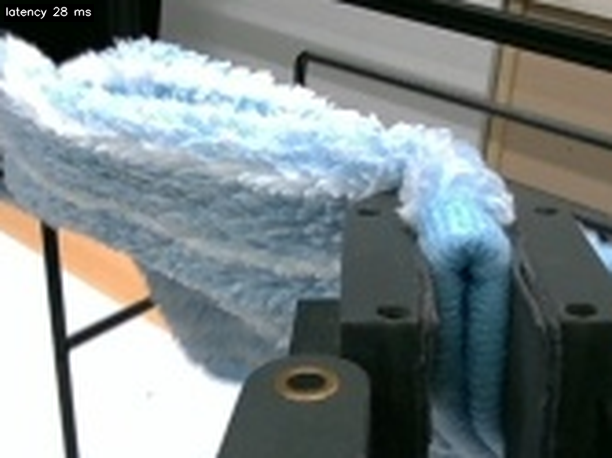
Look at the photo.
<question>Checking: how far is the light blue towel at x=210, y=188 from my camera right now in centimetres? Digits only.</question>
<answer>12.9</answer>
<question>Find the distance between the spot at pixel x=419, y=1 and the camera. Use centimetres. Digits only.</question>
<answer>116.9</answer>
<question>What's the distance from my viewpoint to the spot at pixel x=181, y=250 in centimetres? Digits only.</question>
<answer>13.7</answer>
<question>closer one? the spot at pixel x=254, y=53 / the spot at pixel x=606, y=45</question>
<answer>spot at pixel x=606, y=45</answer>
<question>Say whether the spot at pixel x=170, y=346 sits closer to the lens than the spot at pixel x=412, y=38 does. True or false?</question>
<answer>True.</answer>
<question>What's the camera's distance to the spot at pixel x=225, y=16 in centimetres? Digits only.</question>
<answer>185.8</answer>
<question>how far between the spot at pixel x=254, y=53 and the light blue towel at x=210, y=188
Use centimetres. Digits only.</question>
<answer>175.6</answer>
